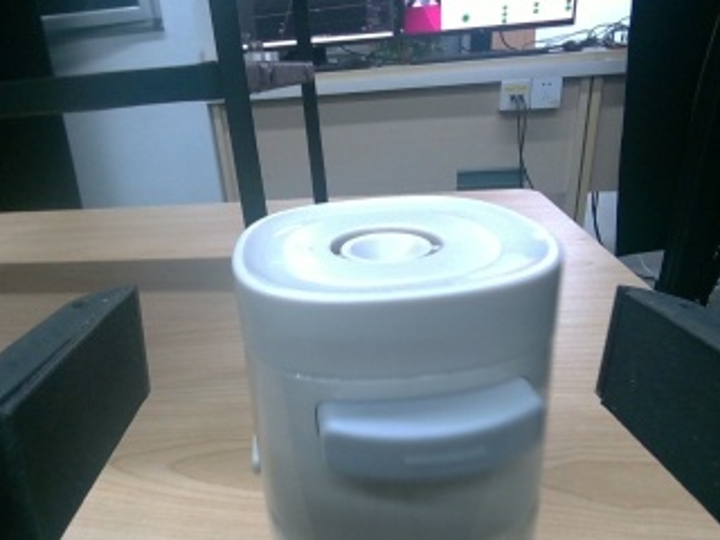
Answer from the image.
If you stretched a string from the surface at (178, 32) straight to the surface at (624, 151), how long would it be? Tell me briefly. Answer: Looks like 1.4 m.
Find the distance between the surface at (232, 487) and the surface at (57, 95). Tell me briefly. Answer: Somewhere around 0.2 m.
If I'm looking through this camera, how far away is the surface at (178, 32)? Answer in a sentence. Answer: The depth is 1.5 m.
How far back from the lens is the surface at (489, 82)? Answer in a sentence. Answer: It's about 1.5 m away.
distance the surface at (489, 82) and the surface at (219, 286)
Answer in a sentence. Answer: It's about 1.4 m.
Where along the depth axis is the surface at (57, 95), counting from the camera? Tell me briefly. Answer: Depth: 0.2 m.
Depth of the surface at (232, 487) from the viewer? Answer in a sentence. Answer: It's 0.2 m away.
